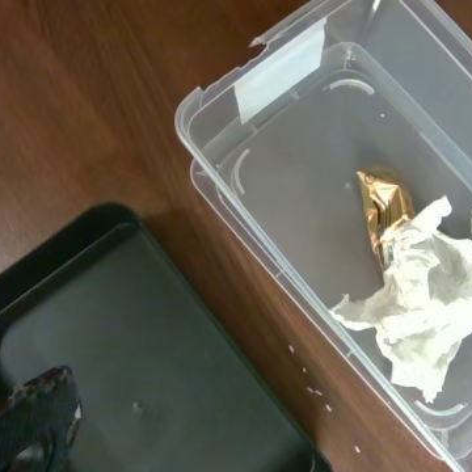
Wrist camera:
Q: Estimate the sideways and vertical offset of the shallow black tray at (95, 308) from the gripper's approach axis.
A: Move 15.4 cm left and 12.7 cm down.
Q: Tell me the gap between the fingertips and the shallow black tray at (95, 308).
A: 28.6 cm in a straight line.
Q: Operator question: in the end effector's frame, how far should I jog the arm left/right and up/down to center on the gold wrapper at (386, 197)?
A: The gripper should go 7.5 cm right and 4.6 cm down.
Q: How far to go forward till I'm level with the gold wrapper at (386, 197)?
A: 24.0 cm ahead.
